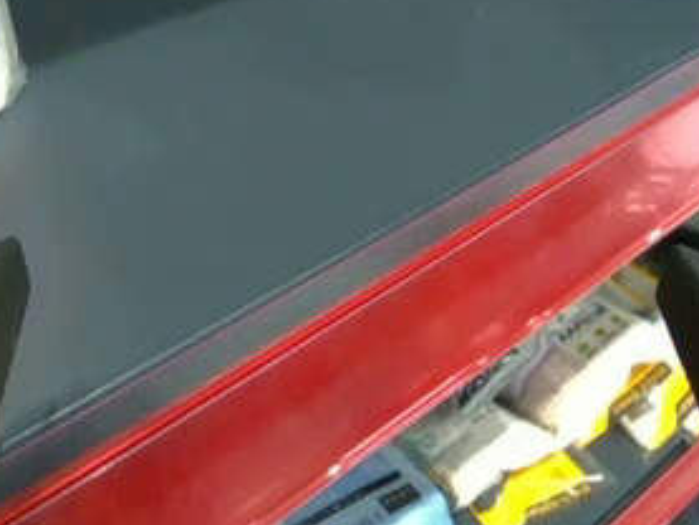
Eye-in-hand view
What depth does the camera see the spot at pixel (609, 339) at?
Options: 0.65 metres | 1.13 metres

0.65 metres

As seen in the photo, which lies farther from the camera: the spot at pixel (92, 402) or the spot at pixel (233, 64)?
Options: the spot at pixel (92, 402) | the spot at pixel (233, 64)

the spot at pixel (233, 64)

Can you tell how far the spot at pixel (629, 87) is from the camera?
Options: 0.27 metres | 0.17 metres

0.27 metres

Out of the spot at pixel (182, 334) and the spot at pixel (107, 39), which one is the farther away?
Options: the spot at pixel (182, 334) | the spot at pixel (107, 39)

the spot at pixel (107, 39)

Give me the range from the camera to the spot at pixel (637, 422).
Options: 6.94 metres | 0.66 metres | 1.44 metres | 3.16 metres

0.66 metres

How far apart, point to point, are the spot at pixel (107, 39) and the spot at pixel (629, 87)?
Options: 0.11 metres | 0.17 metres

0.17 metres

